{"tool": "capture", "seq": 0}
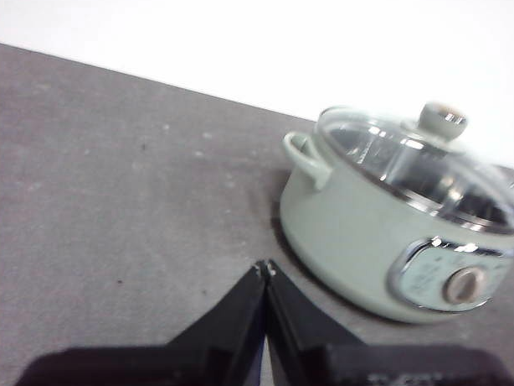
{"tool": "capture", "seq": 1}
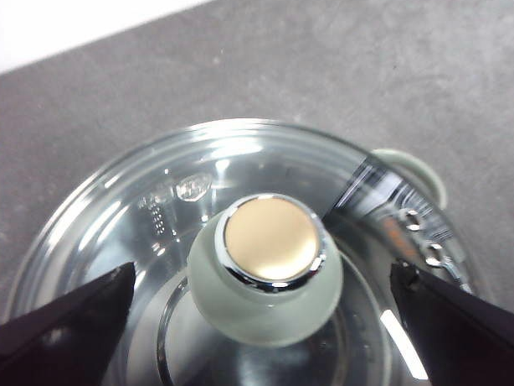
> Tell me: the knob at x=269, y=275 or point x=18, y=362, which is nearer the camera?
Point x=18, y=362
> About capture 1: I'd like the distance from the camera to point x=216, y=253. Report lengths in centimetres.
Approximately 15.8 cm
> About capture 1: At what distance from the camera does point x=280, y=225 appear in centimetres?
Approximately 16.5 cm
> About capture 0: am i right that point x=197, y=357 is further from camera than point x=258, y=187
No
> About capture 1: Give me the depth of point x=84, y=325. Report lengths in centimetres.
Approximately 9.9 cm
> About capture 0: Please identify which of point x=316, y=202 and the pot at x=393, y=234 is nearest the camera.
The pot at x=393, y=234
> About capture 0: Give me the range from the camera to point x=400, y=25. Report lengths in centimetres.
Approximately 79.2 cm
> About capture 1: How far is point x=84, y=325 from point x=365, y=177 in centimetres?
Approximately 21.1 cm
